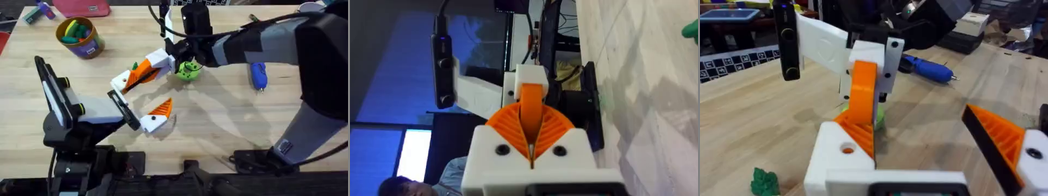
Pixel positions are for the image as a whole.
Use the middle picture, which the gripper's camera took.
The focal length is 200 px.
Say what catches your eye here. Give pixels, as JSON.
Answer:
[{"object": "holder", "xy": [527, 81]}]

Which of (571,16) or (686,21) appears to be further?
(571,16)

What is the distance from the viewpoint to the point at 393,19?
2547 millimetres

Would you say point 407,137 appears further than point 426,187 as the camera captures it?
Yes

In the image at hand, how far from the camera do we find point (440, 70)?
12.10 inches

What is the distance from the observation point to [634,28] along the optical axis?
1.032 ft

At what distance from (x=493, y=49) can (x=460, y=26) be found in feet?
1.705

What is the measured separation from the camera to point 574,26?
2.338m

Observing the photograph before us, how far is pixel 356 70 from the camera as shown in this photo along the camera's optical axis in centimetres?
240.4

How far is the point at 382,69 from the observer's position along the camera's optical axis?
2.425 metres

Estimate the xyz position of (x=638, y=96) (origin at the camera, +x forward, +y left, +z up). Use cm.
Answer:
(29.3, -16.5, -0.3)

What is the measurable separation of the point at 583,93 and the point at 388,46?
111.35 inches

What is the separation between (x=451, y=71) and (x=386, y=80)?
2.621m

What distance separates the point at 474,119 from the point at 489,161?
198.3 centimetres

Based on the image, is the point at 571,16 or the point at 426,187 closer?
the point at 426,187

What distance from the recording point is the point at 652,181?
252 millimetres

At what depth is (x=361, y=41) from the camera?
8.109ft

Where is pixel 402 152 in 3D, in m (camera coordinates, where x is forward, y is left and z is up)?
(2.283, 1.425, -0.665)
